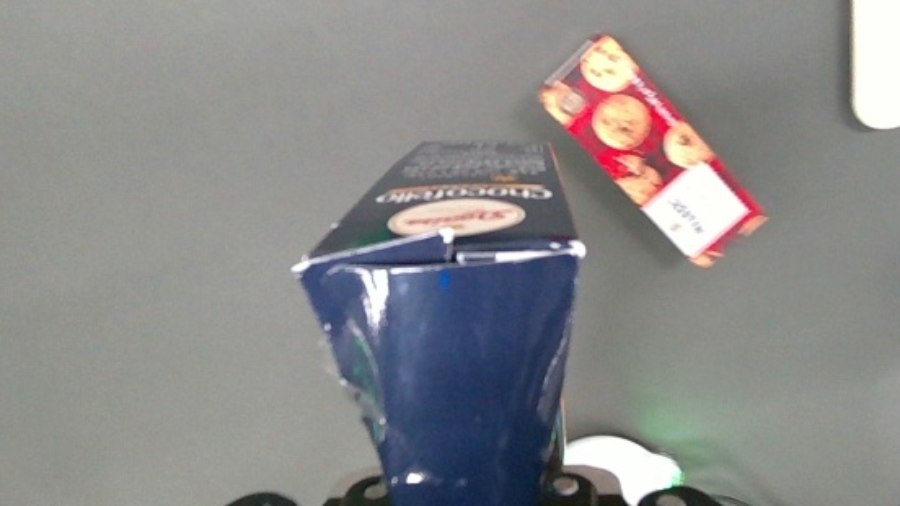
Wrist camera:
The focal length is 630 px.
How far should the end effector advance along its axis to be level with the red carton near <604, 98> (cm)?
Estimated 33.3 cm.
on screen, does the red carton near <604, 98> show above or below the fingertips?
The red carton near <604, 98> appears above the fingertips in the image.
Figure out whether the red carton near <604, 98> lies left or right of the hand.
It's right for the red carton near <604, 98>.
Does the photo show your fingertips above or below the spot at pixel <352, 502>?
In the photo, the fingertips are above the spot at pixel <352, 502>.
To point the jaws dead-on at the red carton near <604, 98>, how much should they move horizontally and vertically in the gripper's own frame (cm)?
It's 7.3 cm to the right and 9.4 cm up.
